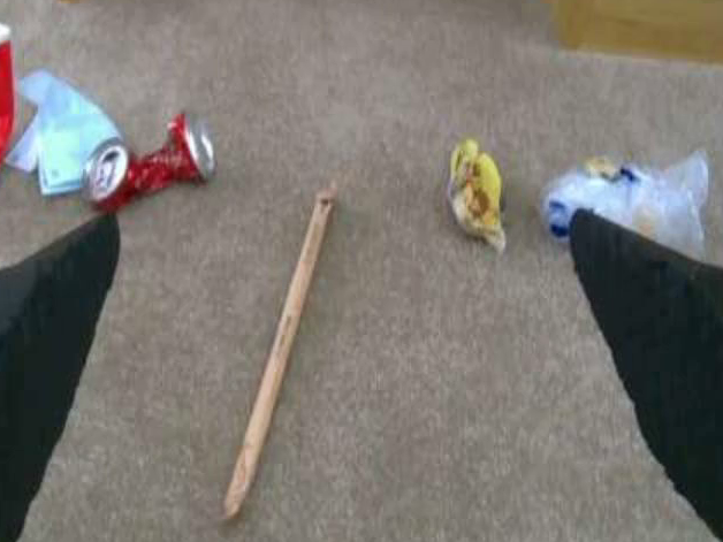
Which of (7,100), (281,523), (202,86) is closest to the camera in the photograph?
(281,523)

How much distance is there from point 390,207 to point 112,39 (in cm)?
38.7

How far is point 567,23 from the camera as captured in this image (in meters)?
0.770

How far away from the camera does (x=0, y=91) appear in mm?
468

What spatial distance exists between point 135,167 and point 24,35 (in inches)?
11.01

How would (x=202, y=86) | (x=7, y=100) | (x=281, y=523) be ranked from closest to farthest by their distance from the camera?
1. (x=281, y=523)
2. (x=7, y=100)
3. (x=202, y=86)

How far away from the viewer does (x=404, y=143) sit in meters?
0.608

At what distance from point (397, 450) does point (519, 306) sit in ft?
0.538

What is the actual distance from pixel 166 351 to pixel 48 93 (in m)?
0.261

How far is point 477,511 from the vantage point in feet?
1.297

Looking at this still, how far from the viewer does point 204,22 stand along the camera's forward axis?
68.9 cm

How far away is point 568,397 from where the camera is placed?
0.459m

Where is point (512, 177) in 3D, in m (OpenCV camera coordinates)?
(0.158, -0.075, 0.601)

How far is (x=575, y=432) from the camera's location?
44.2 cm

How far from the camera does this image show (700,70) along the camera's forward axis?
77.9cm

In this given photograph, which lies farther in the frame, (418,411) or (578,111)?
(578,111)

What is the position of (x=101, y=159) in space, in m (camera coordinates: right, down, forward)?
(-0.245, -0.079, 0.494)

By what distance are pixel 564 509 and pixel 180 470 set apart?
269 mm

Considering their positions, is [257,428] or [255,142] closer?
[257,428]

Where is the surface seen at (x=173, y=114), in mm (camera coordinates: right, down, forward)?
(-206, -128, 580)

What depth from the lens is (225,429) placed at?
39.6 centimetres

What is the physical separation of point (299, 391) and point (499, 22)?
1.794ft

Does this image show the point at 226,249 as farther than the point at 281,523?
Yes
